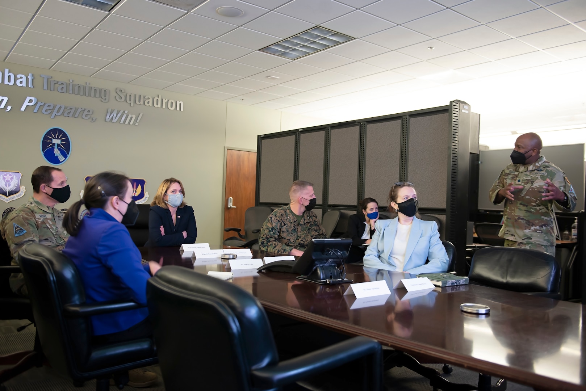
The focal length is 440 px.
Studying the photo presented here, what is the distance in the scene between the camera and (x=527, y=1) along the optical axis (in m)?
3.87

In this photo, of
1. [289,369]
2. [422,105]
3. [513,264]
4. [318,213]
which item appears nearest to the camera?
[289,369]

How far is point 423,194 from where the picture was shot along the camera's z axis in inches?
177

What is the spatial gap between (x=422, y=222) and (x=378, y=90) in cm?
476

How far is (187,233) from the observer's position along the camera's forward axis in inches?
154

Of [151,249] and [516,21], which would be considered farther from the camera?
[516,21]

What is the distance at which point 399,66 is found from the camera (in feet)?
18.9

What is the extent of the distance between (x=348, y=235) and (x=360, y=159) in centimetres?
103

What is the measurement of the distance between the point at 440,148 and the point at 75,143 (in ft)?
16.6

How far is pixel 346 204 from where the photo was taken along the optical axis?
5453mm

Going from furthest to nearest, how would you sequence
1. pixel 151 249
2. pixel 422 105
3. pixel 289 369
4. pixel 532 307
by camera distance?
pixel 422 105
pixel 151 249
pixel 532 307
pixel 289 369

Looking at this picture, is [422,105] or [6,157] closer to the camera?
[6,157]

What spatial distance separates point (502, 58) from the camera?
533cm

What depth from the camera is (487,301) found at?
170cm

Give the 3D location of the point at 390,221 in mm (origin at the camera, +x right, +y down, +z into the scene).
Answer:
(614, 162, 2787)

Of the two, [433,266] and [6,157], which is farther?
[6,157]

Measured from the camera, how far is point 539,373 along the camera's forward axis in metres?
0.97

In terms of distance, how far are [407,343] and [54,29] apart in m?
5.12

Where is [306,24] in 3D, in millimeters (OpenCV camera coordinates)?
(143, -1747, 4551)

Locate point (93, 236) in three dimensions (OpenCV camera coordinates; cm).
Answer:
(-77, 16, 173)

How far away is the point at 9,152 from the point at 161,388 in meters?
4.88

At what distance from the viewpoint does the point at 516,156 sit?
11.2 feet

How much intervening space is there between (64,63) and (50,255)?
5224mm
